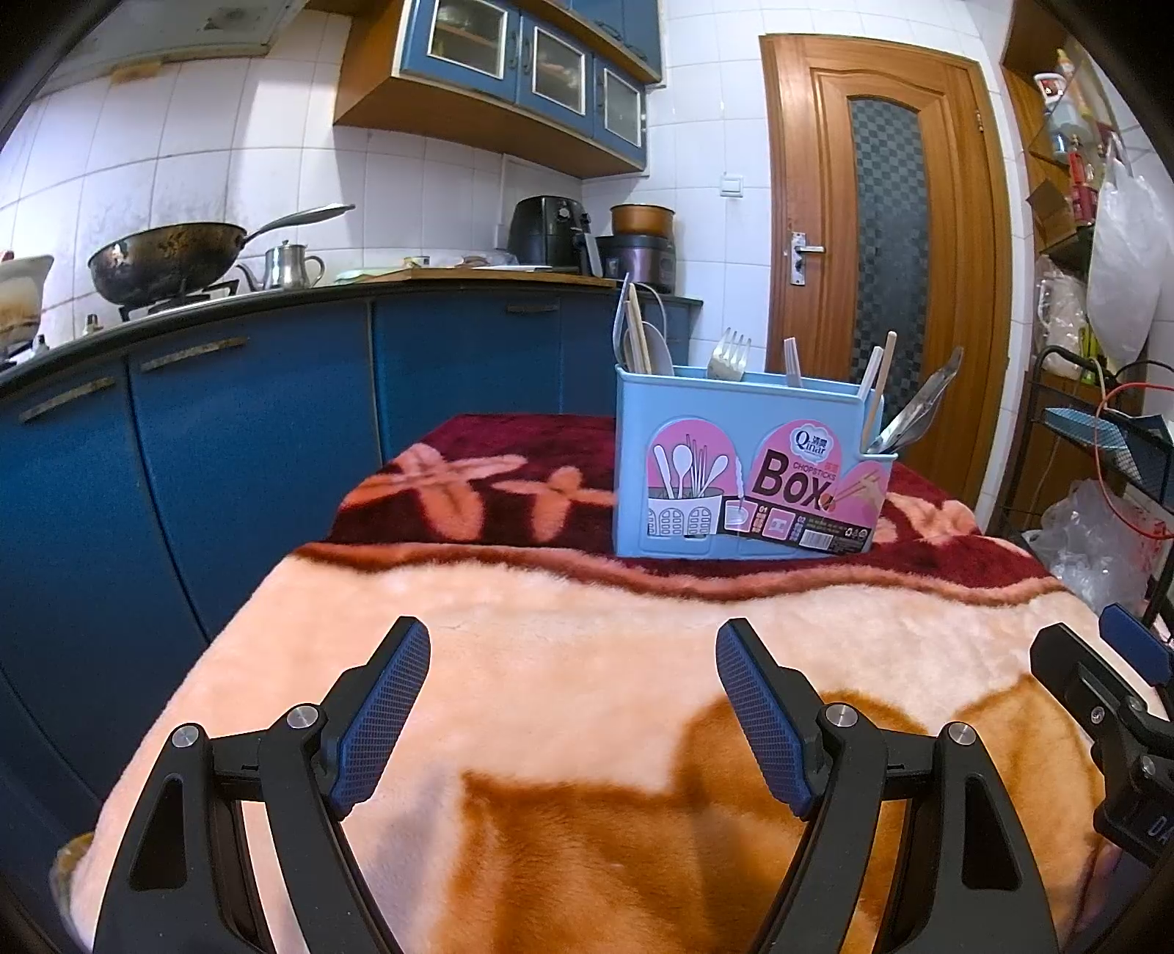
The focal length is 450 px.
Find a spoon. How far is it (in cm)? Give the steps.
Position in the image: (682, 459)
Edges: (682, 444), (682, 498)
Apparent size = 498 − 444 = 54 px
True size ≈ 3.1 cm
Depth = focal length × true size / apparent size = 450 × 3.1 / 54 = 25.8 cm
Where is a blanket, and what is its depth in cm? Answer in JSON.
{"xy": [572, 789], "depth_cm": 12.8}
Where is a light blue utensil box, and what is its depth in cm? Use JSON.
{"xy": [752, 468], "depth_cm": 24.0}
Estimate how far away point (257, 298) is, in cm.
42.5
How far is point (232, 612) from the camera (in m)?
0.51
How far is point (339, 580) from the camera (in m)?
0.23
